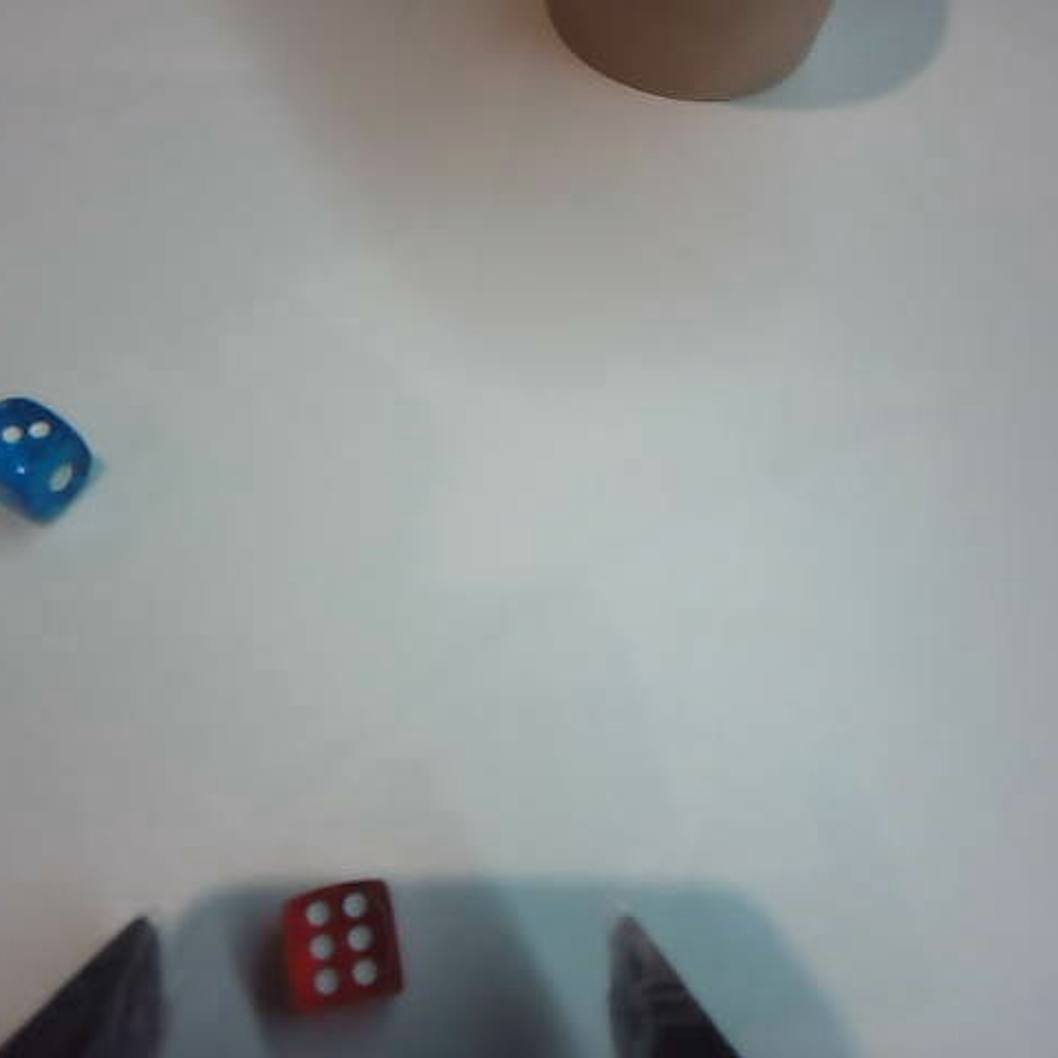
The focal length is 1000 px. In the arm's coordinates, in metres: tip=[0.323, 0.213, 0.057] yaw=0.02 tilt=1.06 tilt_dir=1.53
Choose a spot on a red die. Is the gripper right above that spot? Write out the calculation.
Red die: pixel (338, 946)
Going straight down, the gripper lands at: (381, 933)
Gap right in the image ≈ -0.005 m
Gap up in the image ≈ -0.001 m
Image right, in the arm's axes = (cos(yaw), sin(yaw)) = (cos(0.02), sin(0.02)) = (1.000, 0.020)
Image up, in the arm's axes = (-sin(yaw), cos(yaw)) = (-0.020, 1.000)
Move = gap right × image right + gap up × image up = -0.005 × (1.000, 0.020) + (-0.001) × (-0.020, 1.000) = (-0.005, -0.001) m
New position = tip + move = (0.323, 0.213) + (-0.005, -0.001) = (0.318, 0.212) m
Distance to move = √((-0.005)² + (-0.001)²) = 0.005 m
Lined up (within 0.02 m)? 0.005 < 0.02, so yes
